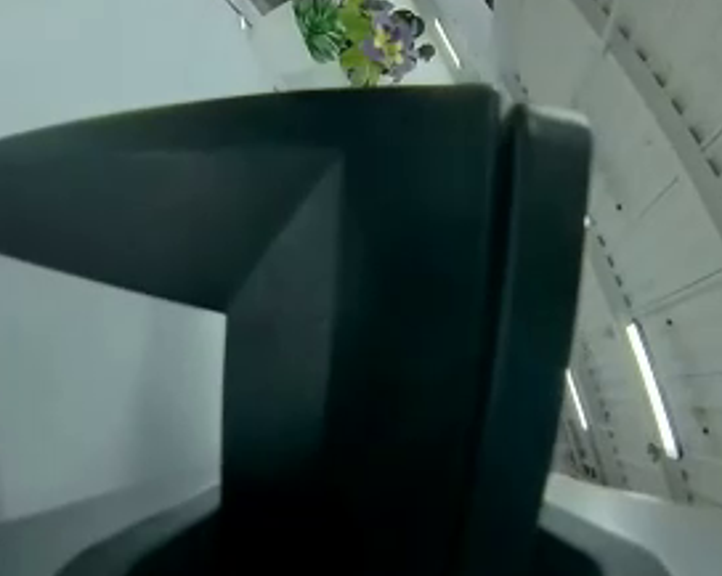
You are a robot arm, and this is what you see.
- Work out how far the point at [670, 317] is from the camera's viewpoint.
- Roughly 317.0 centimeters.
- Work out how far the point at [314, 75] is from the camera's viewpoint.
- Roughly 41.7 centimeters.
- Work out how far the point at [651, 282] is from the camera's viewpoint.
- Roughly 334.5 centimeters.
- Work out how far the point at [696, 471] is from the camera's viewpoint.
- Roughly 310.8 centimeters.
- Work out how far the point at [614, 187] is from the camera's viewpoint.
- Roughly 350.8 centimeters.
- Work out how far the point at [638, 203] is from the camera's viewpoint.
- Roughly 318.1 centimeters.
